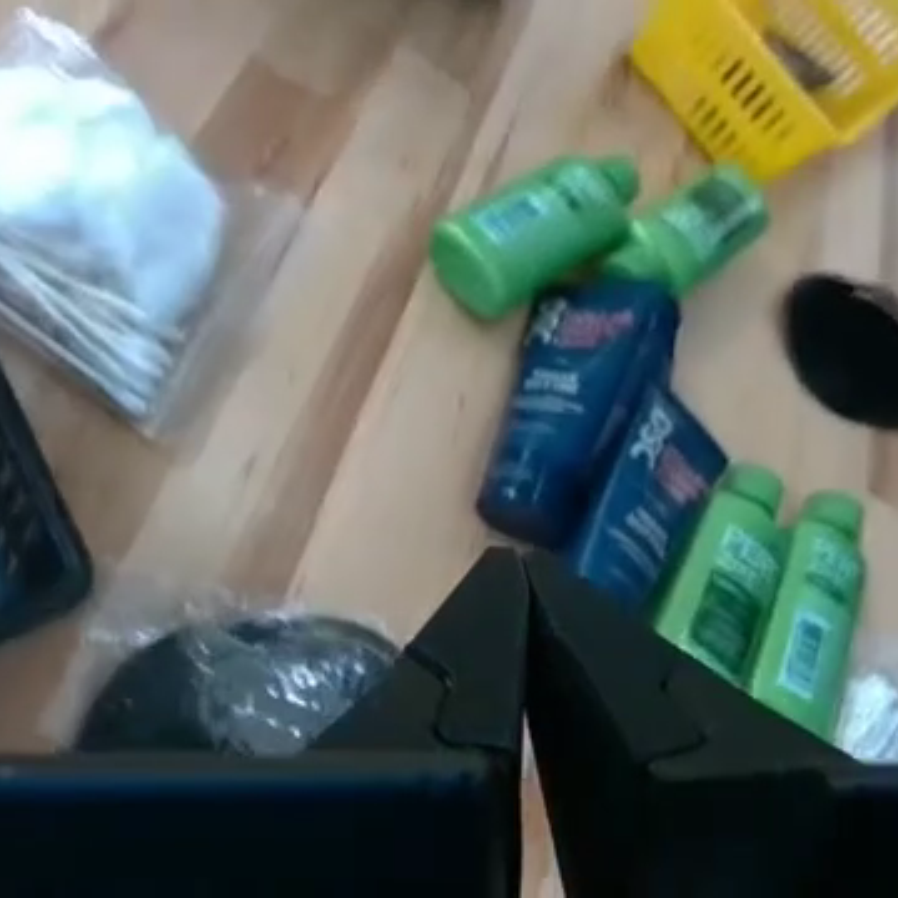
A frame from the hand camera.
**I'm about to grab the green bottle near 542,225. How wide is it?**
Roughly 37 mm.

**Could you estimate how far the green bottle near 542,225 is from the camera?**
About 284 mm from the camera.

